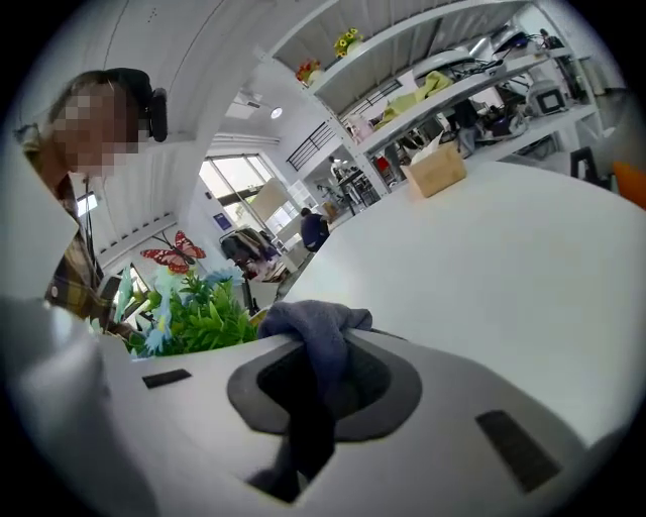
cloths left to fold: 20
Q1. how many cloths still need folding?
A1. There are 20 cloths left to fold.

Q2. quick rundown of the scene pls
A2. It's a bright indoor workspace with a big white table and cluttered white shelving behind it. A person in a plaid shirt is on the left near some artificial-looking plants, and someone else is sitting farther back near the windows.

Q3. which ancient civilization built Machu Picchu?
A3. The Inca

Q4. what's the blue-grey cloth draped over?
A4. The dark-rimmed opening in the white surface

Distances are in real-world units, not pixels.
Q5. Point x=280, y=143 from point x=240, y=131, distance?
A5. about 6.9ft

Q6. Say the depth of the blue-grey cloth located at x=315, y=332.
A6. about 0.3ft

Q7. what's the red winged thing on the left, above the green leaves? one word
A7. Butterfly

